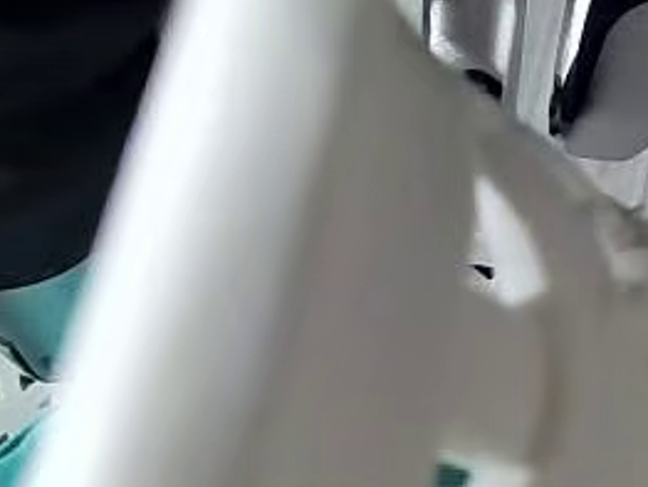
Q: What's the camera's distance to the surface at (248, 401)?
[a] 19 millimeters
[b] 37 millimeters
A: [b]
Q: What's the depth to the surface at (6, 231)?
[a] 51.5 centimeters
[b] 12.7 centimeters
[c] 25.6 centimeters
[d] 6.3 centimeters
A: [d]
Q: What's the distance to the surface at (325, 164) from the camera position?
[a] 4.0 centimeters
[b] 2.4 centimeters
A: [a]
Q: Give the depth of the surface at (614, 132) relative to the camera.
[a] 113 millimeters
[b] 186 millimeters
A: [a]
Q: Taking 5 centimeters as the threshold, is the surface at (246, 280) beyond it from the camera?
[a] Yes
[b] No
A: [b]
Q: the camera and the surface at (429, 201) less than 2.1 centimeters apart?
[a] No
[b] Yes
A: [a]
